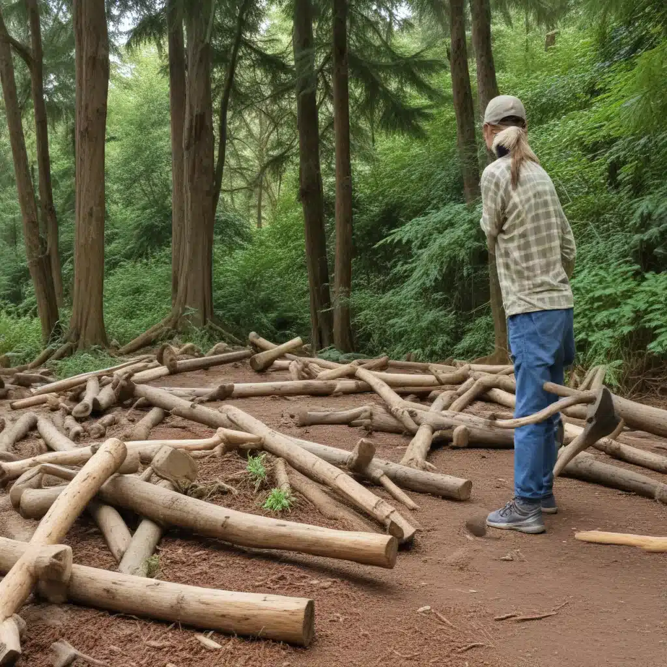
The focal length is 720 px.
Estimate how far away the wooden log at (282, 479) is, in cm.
500.0
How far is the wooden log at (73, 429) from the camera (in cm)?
705.7
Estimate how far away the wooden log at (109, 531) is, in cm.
409.0
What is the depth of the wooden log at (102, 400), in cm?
825.0
